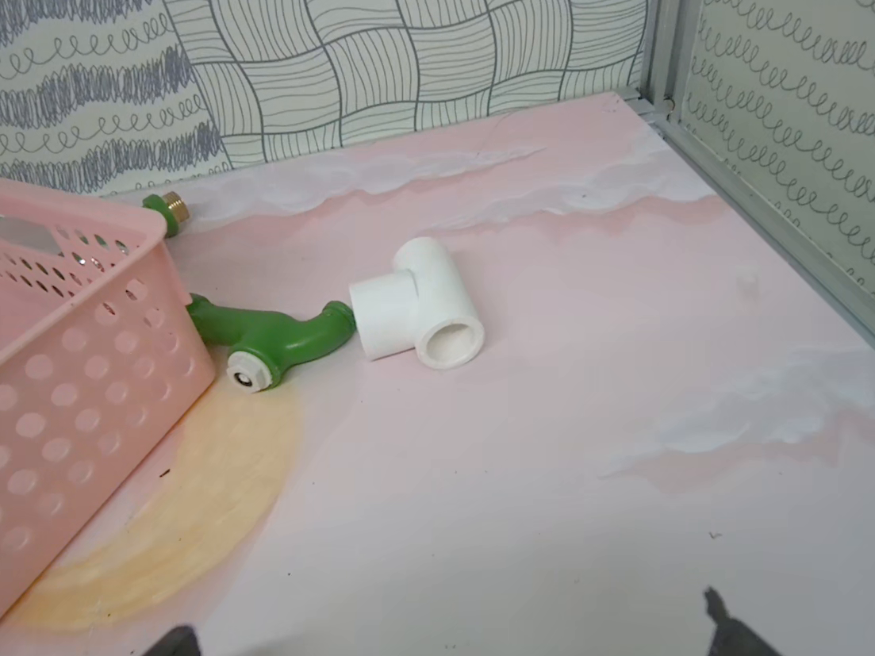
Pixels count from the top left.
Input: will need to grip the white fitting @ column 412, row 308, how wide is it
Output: 2.2 inches
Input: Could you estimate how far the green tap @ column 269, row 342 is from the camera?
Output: 10.7 inches
